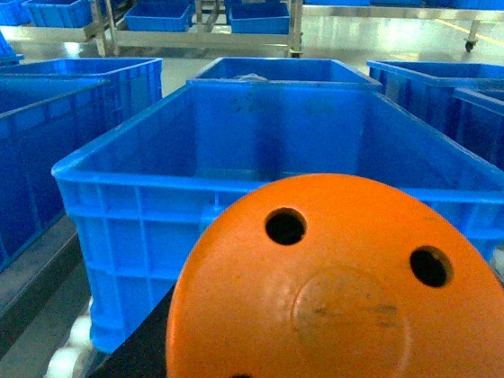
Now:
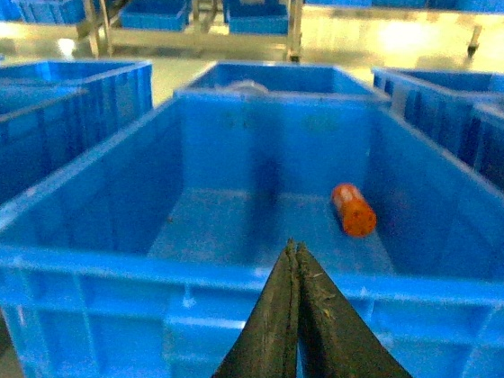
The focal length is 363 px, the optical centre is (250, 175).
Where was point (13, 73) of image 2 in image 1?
[35, 70]
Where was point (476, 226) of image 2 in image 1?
[441, 172]
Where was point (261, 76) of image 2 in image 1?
[263, 69]
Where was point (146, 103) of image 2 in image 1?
[156, 96]
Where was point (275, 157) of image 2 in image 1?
[278, 138]
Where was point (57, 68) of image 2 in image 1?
[73, 66]
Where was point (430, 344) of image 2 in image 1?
hidden
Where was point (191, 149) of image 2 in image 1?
[202, 132]
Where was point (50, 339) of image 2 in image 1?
[114, 244]
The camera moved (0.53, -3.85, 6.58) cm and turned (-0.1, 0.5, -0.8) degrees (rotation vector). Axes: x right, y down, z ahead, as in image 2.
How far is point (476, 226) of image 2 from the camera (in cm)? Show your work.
Same point in image 1: (441, 172)
Lens distortion: small
Without the rotation = (441, 172) rotated by (0.1, -0.5, 0.8) degrees = (437, 174)
Parallax in y = 174 - 226 = -52 px
Pixels from centre = 174 - 175 = -1 px
Depth = (focal length · move down - pixels from centre · move ahead) / parallax = (363 · (-3.85) - (-1) · 6.58) / (-52) = (-1397.55 - (-6.58)) / (-52) = -1390.97 / (-52) = 26.7 cm
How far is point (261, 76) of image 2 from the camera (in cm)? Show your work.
Same point in image 1: (263, 69)
Lens distortion: small
Without the rotation = (263, 69) rotated by (0.1, -0.5, 0.8) degrees = (261, 69)
Parallax in y = 69 - 76 = -7 px, too small to triangulate
Estimated depth ≈ 97.4 cm
